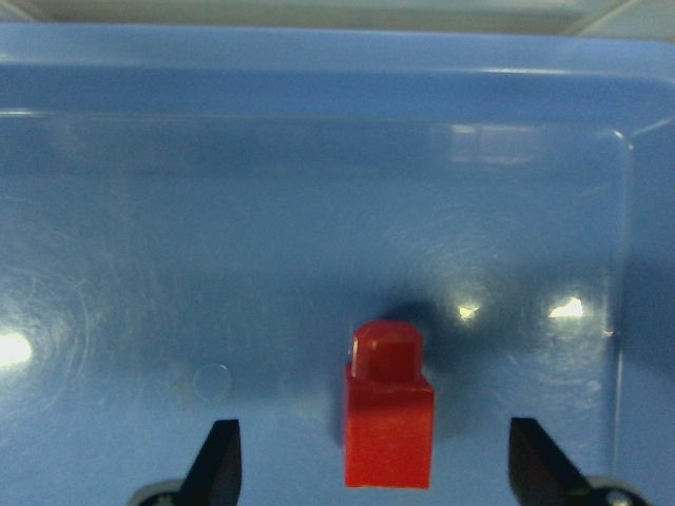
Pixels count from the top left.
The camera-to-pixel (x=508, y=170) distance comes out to two hundred two millimetres.
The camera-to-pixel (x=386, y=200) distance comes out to two hundred one millimetres.
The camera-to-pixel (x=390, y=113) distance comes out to one hundred ninety-four millimetres.
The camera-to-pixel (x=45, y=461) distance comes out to two hundred two millimetres.
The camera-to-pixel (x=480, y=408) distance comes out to two hundred nine millimetres.
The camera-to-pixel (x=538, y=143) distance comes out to two hundred two millimetres.
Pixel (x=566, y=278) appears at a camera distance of two hundred six millimetres.
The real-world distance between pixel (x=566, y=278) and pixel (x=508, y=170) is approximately fifty-two millimetres.
